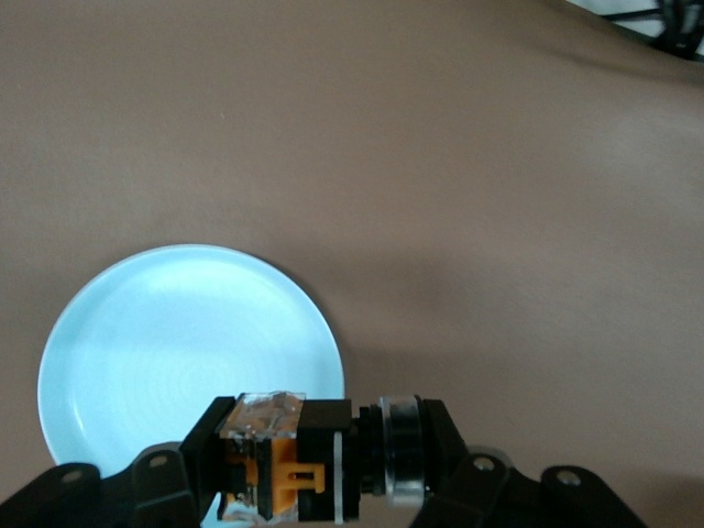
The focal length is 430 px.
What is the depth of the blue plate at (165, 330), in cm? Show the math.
Actual size ≈ 17.4 cm
Edge pixels: (37, 394), (310, 301)
Size in pixels = √((310 - 37)² + (394 - 301)²) = 288 px
Distance from the camera = focal length · actual size / size in pixels = 430 · 17.4 / 288 = 26.0 cm
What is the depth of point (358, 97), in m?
0.288
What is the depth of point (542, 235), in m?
0.309
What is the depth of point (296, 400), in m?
0.154
